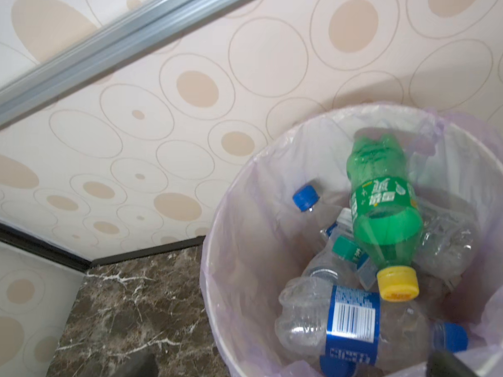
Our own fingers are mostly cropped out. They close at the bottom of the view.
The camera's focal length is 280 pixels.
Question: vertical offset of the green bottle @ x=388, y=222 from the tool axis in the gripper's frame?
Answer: Go 3.1 cm down.

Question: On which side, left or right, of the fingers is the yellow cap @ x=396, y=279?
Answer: I'd say right.

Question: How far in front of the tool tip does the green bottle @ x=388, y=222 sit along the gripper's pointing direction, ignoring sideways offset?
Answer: Around 14.5 cm to go.

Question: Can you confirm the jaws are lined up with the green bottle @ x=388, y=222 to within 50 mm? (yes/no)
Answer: no

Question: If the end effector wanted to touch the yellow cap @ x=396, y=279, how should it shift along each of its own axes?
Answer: The gripper should go 8.4 cm right, 5.9 cm down and 11.0 cm forward.

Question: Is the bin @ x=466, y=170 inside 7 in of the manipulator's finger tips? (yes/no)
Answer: no

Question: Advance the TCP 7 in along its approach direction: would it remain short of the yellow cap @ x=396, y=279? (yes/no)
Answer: no

